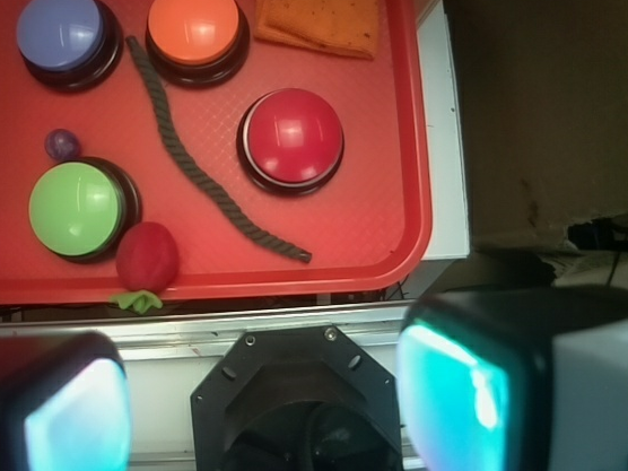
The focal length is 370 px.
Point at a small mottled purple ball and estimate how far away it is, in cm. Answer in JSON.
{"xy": [61, 141], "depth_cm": 28.3}
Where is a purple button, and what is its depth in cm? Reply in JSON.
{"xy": [61, 31], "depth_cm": 27.3}
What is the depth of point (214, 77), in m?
0.295
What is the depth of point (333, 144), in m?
0.285
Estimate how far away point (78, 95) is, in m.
0.306
